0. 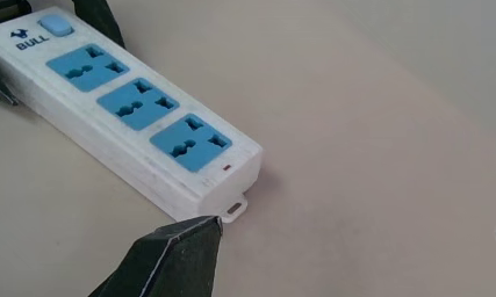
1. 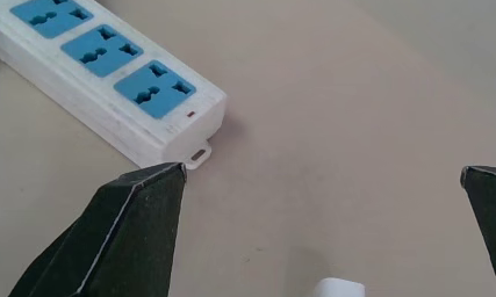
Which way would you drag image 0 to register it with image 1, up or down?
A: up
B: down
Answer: A
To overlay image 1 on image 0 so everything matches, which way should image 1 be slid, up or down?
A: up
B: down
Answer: B
